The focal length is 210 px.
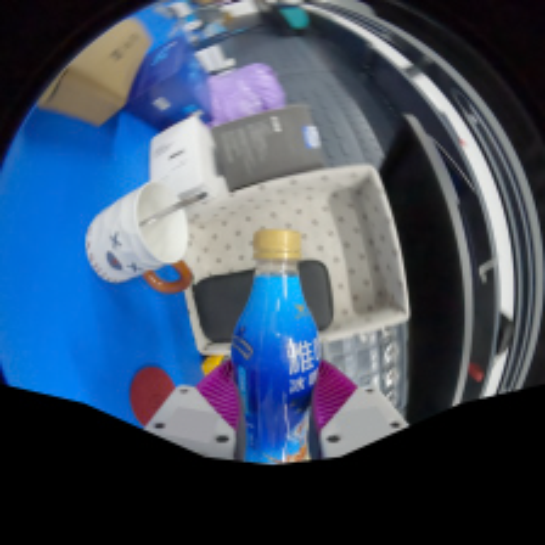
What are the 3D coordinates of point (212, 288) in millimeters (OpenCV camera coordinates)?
(-97, 27, 327)

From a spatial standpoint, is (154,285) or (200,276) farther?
(200,276)

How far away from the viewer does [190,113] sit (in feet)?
0.930

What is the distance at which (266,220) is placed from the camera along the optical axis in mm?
384

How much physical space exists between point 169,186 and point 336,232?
0.951 feet

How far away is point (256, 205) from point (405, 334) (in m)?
0.376

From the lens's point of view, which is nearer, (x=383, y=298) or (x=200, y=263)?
(x=383, y=298)

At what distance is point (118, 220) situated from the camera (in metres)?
0.137

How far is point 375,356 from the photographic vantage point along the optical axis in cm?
36.3

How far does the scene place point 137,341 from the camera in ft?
0.670

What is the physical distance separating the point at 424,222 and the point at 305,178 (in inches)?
9.27

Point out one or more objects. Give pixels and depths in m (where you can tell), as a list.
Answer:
- yellow cap (281,246): 0.106 m
- white paper cup (135,239): 0.139 m
- blue bottle (278,371): 0.096 m
- tan cardboard box (98,79)
- shallow rectangular tray (341,232): 0.359 m

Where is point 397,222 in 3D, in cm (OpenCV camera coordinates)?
(29.8, -11.7, 44.0)

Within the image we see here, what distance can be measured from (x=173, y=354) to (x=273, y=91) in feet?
1.752

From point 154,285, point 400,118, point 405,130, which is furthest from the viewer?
point 400,118

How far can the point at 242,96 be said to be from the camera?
0.333 m

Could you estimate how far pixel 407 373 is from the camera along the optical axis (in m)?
0.343

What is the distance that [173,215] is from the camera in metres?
0.207
